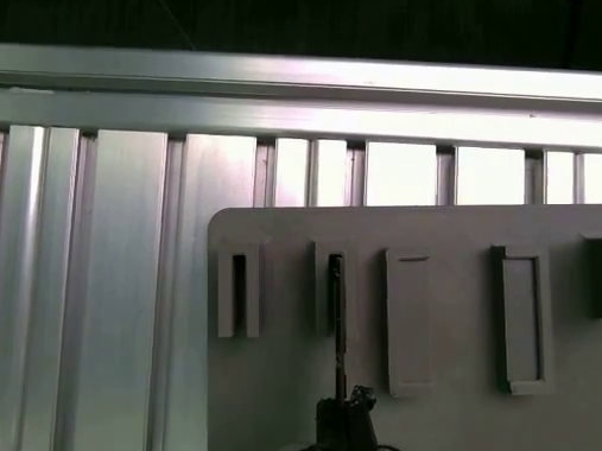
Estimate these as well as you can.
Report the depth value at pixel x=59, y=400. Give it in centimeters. 19.9 centimeters
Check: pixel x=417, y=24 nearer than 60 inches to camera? Yes
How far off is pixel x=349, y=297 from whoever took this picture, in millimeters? 183 millimeters
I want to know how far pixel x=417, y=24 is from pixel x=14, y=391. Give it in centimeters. 101.5 centimeters
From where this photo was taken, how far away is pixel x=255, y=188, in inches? 8.0 inches
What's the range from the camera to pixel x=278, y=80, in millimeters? 202 millimeters
